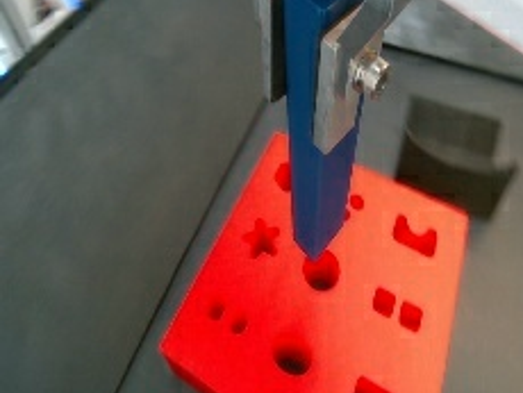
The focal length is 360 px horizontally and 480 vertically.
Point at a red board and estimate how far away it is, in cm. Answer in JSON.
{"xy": [339, 357], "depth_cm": 30.7}
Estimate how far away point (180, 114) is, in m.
0.439
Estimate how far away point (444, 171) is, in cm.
41.2
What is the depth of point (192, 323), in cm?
32.6
